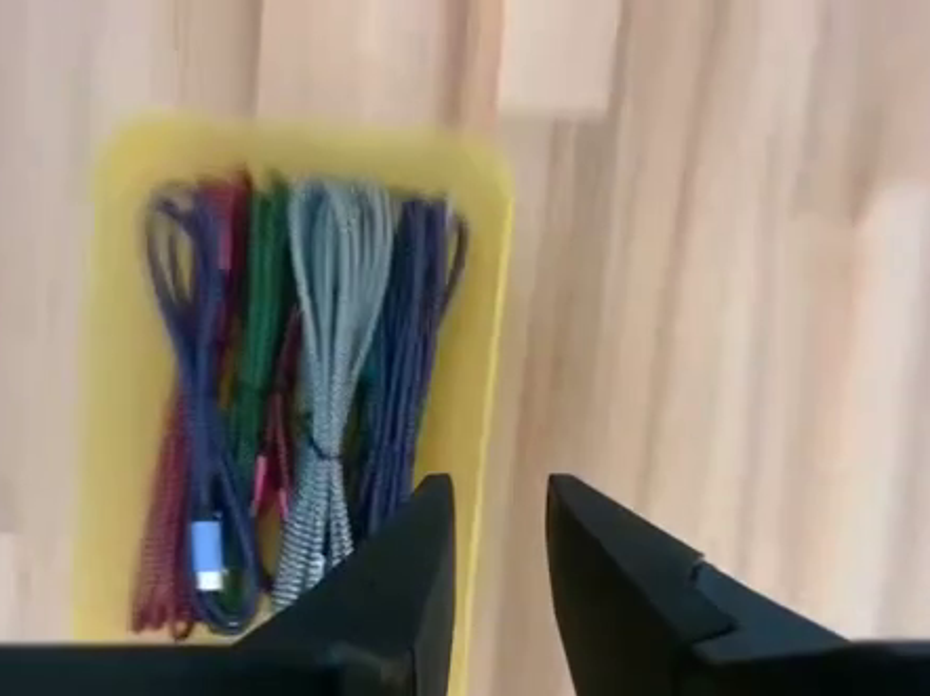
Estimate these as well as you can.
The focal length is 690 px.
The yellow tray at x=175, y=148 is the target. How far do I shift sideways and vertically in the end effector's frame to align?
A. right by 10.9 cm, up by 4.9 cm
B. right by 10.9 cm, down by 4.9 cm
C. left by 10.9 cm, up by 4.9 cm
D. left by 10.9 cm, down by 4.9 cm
C.
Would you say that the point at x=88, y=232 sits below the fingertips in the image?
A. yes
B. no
B.
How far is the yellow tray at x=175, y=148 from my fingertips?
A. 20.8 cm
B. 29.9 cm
A.
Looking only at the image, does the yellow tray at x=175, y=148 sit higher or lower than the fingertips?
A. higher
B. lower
A.
